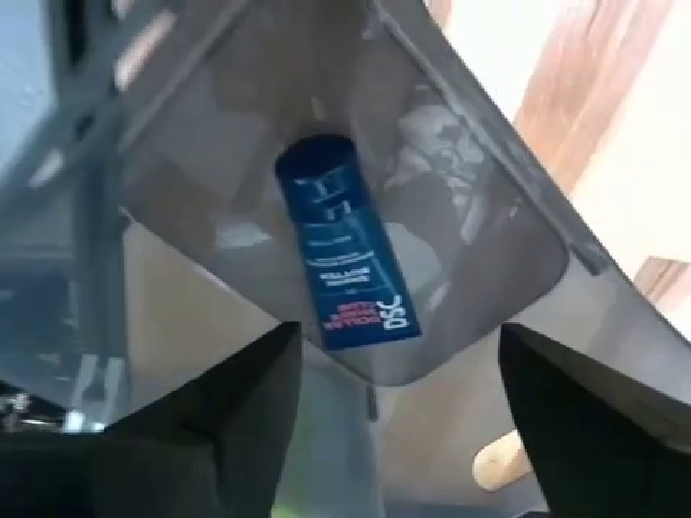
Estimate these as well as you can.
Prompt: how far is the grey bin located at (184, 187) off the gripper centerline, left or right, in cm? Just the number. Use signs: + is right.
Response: -8.0

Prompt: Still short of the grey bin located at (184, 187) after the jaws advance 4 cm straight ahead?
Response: Yes

